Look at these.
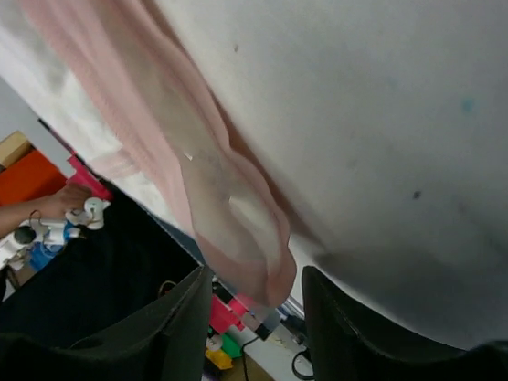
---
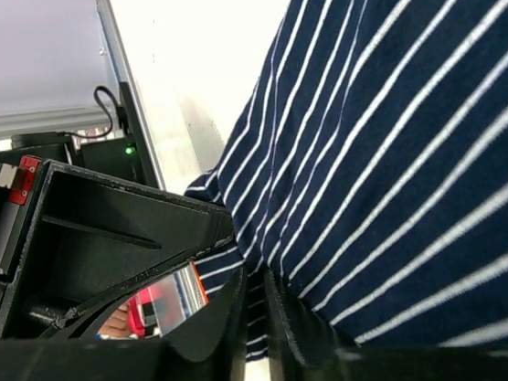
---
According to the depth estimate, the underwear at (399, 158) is 3.0 in from the camera.
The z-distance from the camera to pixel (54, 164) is 5.9 in.
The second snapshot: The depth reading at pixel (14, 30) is 21.9 in.
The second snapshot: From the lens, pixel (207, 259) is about 6.2 in away.
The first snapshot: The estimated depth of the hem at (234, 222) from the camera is 4.8 in.
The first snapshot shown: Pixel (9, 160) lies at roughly 79.2 in from the camera.
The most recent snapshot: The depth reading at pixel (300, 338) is 2.9 in.
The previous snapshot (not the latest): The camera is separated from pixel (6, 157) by 78.5 in.
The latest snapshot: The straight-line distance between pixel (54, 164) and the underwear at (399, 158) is 5.4 in.
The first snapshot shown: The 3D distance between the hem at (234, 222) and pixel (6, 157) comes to 91.4 in.
